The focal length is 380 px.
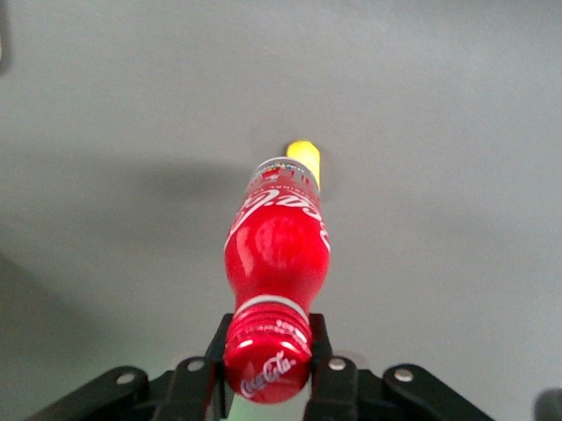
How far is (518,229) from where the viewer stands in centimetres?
56.8

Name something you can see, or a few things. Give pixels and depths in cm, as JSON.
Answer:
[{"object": "small red coke bottle", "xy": [276, 248], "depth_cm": 15.5}]

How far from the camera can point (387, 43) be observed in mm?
479

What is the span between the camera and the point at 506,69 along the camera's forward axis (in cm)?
49.2

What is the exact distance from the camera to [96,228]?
555 mm

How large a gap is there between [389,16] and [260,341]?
47.7 centimetres

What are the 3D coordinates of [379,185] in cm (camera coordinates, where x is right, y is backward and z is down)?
(14.0, -54.1, -3.6)

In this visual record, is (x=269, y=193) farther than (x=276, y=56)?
No

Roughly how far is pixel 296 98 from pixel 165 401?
45.4 centimetres

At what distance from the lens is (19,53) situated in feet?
1.567

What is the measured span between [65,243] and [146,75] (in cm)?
27.1

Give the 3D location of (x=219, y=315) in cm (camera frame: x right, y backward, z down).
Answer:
(-9.6, -60.7, 16.5)

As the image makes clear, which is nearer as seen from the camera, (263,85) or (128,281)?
(263,85)

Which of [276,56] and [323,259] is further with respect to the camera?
[276,56]

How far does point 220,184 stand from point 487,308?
0.471 meters

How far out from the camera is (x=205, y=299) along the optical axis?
59.7cm

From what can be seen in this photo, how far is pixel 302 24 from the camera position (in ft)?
1.545

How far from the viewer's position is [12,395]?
25.52 inches
